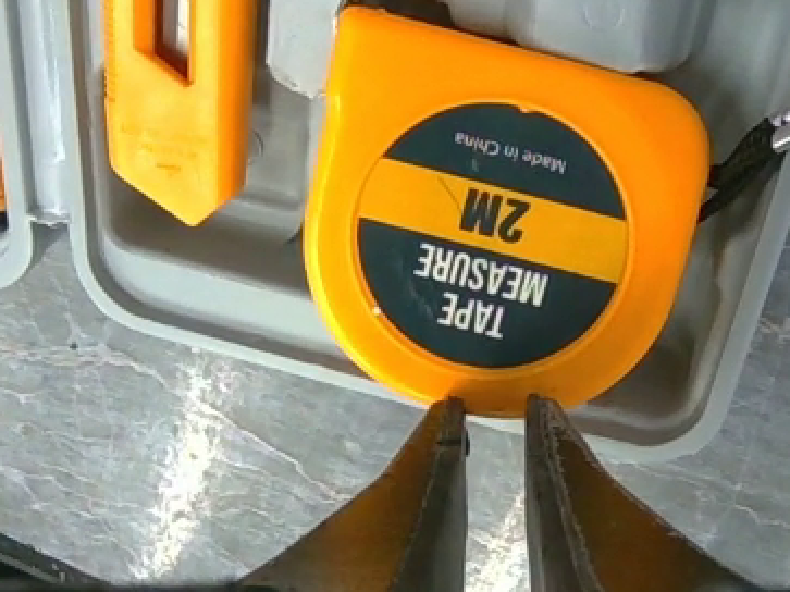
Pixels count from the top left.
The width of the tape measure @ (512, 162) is 5.4 cm.
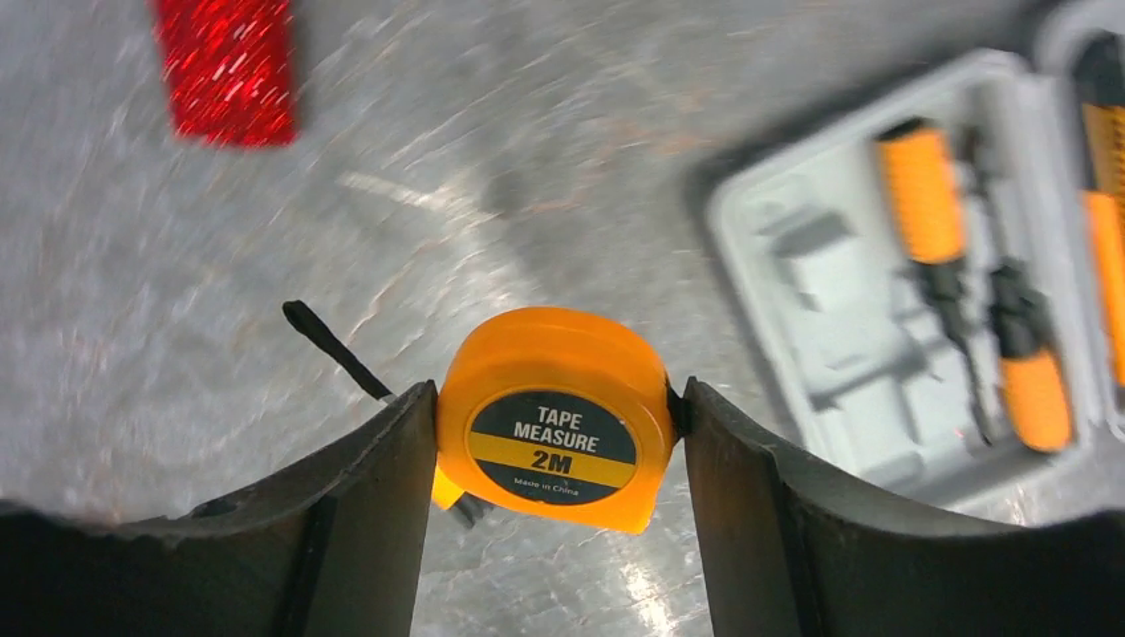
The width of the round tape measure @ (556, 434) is 5.5 cm.
